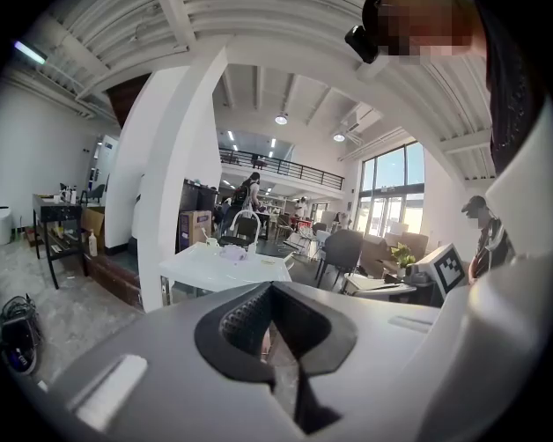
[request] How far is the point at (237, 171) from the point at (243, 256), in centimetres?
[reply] Straight line: 638.8cm.
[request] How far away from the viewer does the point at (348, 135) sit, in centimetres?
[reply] Around 523.5cm.
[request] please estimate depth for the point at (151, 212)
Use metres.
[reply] Maybe 0.716m.
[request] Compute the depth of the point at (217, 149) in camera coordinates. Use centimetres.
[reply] Roughly 371.2cm.
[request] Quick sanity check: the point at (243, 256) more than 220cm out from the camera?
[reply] nope
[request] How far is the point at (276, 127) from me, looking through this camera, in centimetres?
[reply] Approximately 588.2cm.
